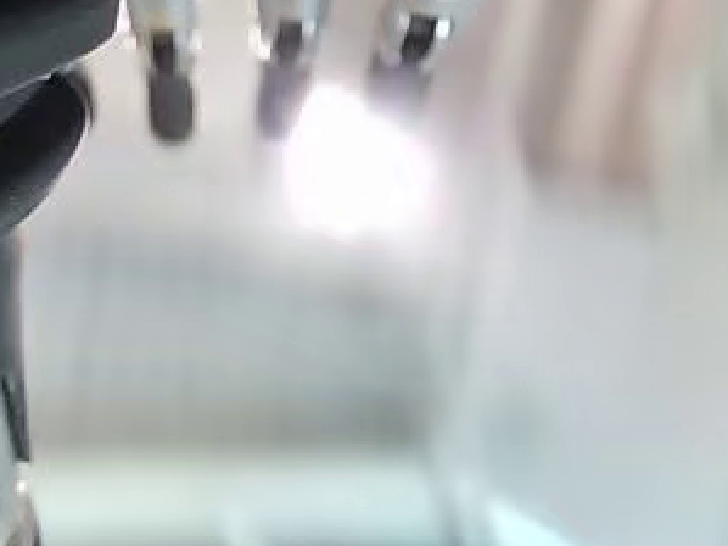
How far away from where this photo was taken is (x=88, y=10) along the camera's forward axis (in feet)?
0.218

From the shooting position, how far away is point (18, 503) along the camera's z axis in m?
0.098

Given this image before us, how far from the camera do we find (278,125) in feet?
0.726

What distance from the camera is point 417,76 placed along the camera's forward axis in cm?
18.6
